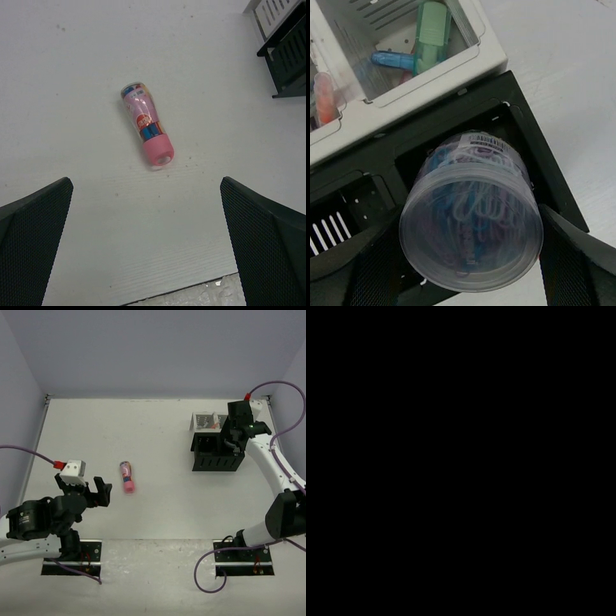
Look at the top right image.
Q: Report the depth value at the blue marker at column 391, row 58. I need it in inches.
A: 10.1
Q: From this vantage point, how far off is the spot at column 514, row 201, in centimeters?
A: 12.5
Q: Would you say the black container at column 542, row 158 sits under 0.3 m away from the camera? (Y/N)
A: Y
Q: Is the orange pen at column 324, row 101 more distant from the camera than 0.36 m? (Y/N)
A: N
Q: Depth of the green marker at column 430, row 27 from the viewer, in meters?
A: 0.254
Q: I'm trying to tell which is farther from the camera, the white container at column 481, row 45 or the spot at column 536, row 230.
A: white container at column 481, row 45
